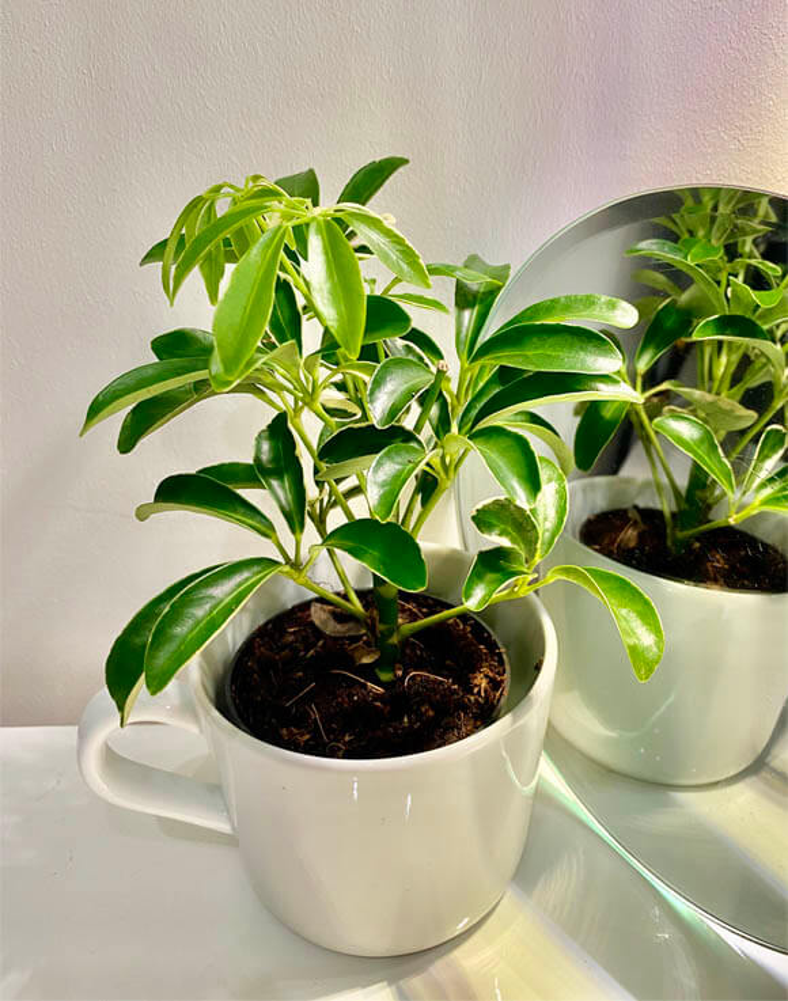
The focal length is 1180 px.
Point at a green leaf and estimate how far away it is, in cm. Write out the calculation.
Location: (548, 394)
Edges: (465, 408), (627, 383)
Apparent size = sqrt((627 - 465)^2 + (408 - 383)^2) = 164 px
Actual size ≈ 4.8 cm
Distance = focal length * actual size / apparent size = 1180 * 4.8 / 164 = 34.5 cm
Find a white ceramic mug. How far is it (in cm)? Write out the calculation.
Location: (352, 810)
Edges: (83, 773), (531, 802)
Apparent size = sqrt((531 - 83)^2 + (802 - 773)^2) = 449 px
Actual size ≈ 13.8 cm
Distance = focal length * actual size / apparent size = 1180 * 13.8 / 449 = 36.3 cm
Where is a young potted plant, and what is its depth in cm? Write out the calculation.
Location: (383, 630)
Edges: (351, 179), (367, 951)
Apparent size = sqrt((367 - 351)^2 + (951 - 179)^2) = 772 px
Actual size ≈ 23.4 cm
Distance = focal length * actual size / apparent size = 1180 * 23.4 / 772 = 35.8 cm
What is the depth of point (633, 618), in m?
0.333
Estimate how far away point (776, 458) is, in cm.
36.9
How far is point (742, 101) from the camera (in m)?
0.434
